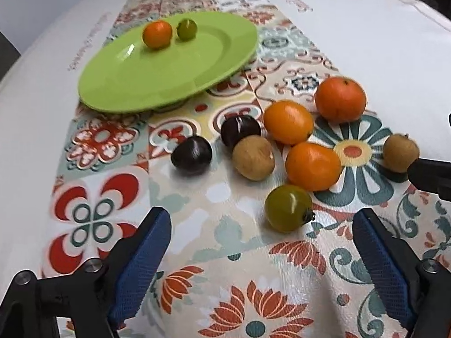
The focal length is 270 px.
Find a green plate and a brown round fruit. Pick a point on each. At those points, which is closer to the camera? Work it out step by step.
Green plate: pixel (127, 77), depth ~ 28.1 cm
Brown round fruit: pixel (253, 158), depth ~ 16.8 cm
Compare the depths: 16.8 < 28.1
Closer to the camera: brown round fruit
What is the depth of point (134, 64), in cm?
30.2
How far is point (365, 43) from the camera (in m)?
0.309
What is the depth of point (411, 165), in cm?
13.1
